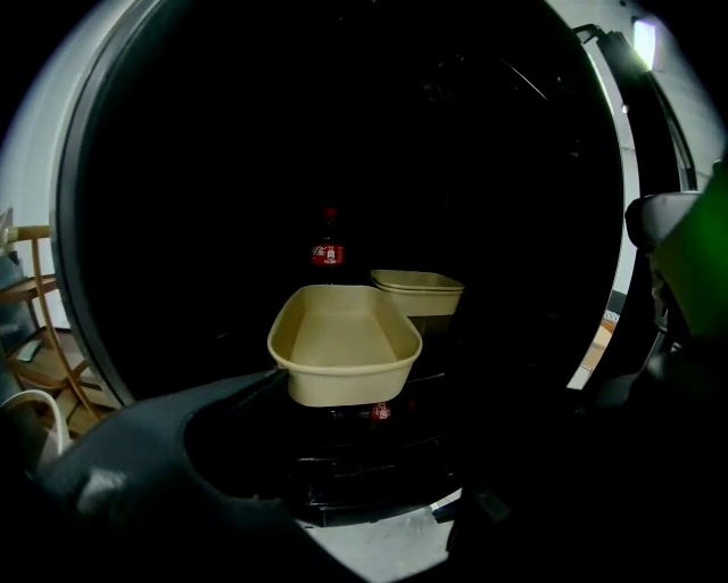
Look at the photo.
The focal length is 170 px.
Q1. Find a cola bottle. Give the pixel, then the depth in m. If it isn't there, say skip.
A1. (329, 253), 0.254 m

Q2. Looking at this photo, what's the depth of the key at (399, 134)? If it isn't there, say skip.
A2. skip

